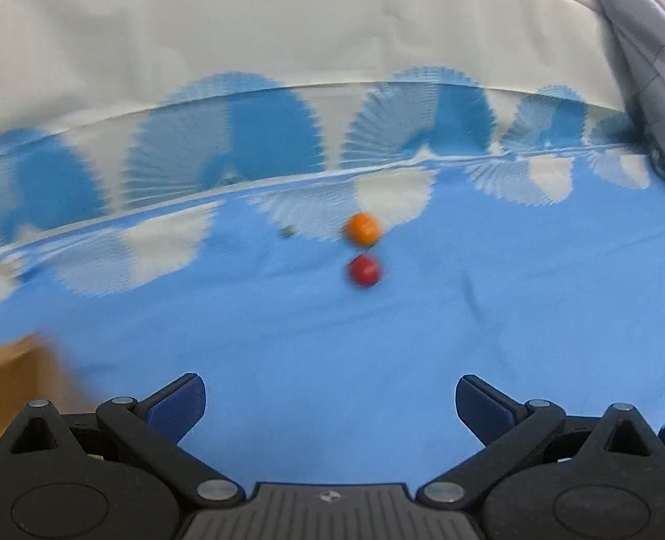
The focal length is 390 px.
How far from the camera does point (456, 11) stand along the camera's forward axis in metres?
0.449

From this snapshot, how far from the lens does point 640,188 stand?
1.890 ft

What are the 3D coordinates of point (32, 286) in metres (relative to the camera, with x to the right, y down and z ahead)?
(-0.390, 0.017, 0.390)

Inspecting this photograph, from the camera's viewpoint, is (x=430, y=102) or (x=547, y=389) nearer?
(x=547, y=389)

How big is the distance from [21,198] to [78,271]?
13.3 cm

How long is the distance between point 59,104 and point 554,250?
649 millimetres

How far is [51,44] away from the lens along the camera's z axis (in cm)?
30.0

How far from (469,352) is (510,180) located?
1.075 feet

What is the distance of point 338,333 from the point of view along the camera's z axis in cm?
36.2

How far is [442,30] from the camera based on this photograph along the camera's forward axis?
46.2 centimetres

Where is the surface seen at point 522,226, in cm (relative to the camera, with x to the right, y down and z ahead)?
(25.6, -6.0, 47.5)

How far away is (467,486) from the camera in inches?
2.32

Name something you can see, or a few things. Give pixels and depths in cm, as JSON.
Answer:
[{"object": "backdrop", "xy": [239, 67], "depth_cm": 41.3}, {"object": "orange fruit", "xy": [363, 228], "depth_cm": 42.7}, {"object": "red fruit", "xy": [364, 271], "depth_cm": 39.5}]

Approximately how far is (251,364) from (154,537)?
301mm

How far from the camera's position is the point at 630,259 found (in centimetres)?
44.3

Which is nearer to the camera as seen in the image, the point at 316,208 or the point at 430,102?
the point at 316,208

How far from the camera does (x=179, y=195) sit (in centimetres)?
47.1

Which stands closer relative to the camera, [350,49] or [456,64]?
[350,49]
